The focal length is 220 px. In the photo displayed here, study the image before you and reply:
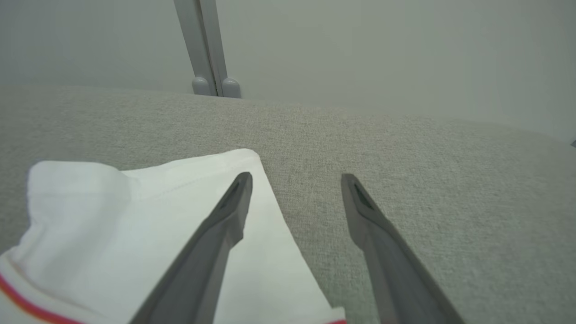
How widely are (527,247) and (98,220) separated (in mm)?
241

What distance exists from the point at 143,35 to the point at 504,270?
2.005 ft

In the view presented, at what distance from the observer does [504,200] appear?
15.4cm

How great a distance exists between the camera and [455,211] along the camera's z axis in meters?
0.144

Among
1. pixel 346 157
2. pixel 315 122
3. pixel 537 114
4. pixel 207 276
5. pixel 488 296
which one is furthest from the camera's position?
pixel 537 114

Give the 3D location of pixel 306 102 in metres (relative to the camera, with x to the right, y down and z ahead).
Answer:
(0.045, -0.141, 0.532)

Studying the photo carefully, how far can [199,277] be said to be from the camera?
6.1 centimetres

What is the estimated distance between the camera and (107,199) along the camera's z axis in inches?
4.62

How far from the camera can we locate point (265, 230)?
12.5 cm

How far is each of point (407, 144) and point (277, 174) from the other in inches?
4.66

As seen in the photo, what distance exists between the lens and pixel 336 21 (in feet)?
1.335

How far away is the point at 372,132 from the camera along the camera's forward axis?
20.3 centimetres

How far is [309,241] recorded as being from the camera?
0.122 meters

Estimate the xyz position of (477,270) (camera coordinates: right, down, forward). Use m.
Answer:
(0.103, 0.059, 0.118)

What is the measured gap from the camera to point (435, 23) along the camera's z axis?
399 mm

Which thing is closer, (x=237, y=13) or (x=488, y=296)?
(x=488, y=296)

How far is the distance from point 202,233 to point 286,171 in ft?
0.303

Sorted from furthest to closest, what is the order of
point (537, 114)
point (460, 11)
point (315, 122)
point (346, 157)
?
point (537, 114), point (460, 11), point (315, 122), point (346, 157)

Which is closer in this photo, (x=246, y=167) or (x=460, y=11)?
(x=246, y=167)

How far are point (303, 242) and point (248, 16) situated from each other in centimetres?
43.3

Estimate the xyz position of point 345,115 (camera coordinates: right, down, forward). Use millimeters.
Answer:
(59, -48, 231)

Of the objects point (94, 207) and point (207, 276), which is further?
point (94, 207)

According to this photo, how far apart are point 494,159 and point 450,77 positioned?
1.231 feet
